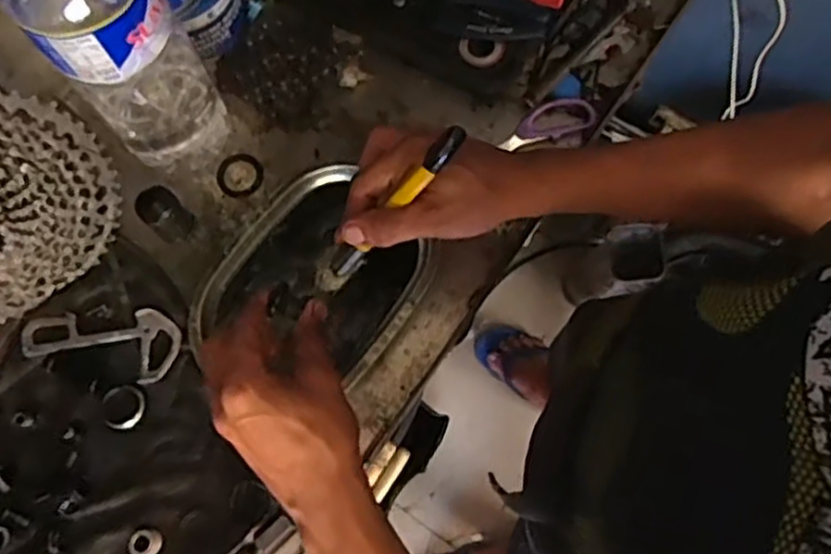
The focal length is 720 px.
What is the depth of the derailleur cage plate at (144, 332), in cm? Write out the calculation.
Edge pixels: (26, 323), (180, 354)
True span ≈ 13.0 cm
Span in the image = sqrt((180 - 26)^2 + (354 - 323)^2) = 157 px
Distance from the camera = focal length * true span / span in the image = 720 * 13.0 / 157 = 59.6 cm
